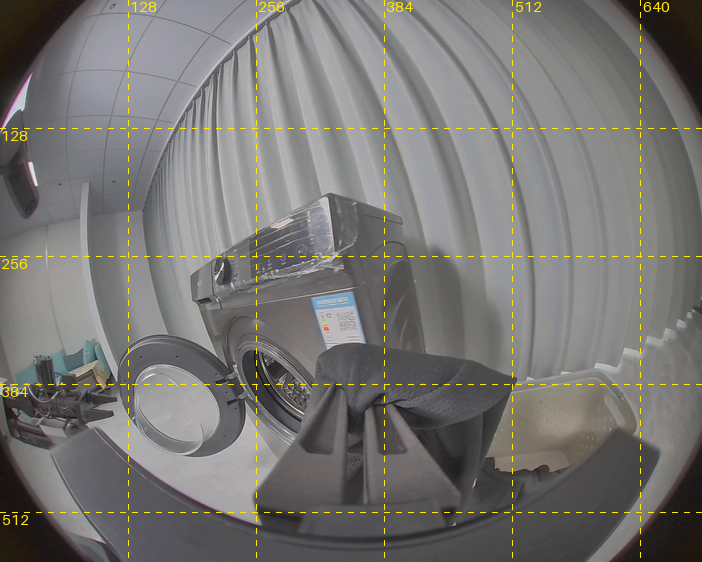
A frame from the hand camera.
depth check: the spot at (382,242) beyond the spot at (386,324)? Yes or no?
yes
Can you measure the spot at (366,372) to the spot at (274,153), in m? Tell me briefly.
Somewhere around 1.209 metres.
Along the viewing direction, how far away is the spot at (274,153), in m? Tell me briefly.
Close to 0.909 metres.
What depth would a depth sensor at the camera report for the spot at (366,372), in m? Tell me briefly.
Depth: 0.079 metres.
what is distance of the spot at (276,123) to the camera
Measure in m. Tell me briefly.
I'd say 0.828 metres.
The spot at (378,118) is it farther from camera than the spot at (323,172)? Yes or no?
no
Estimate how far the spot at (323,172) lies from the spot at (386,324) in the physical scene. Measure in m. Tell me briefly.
~0.785 metres
